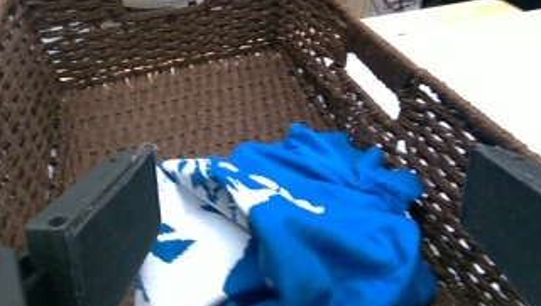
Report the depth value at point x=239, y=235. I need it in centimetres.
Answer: 20.7
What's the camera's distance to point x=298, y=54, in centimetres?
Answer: 38.6
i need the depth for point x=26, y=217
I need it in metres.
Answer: 0.229
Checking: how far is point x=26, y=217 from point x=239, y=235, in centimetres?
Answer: 13.8
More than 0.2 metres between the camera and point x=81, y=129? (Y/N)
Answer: Y.
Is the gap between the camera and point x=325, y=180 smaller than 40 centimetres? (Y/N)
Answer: Y.
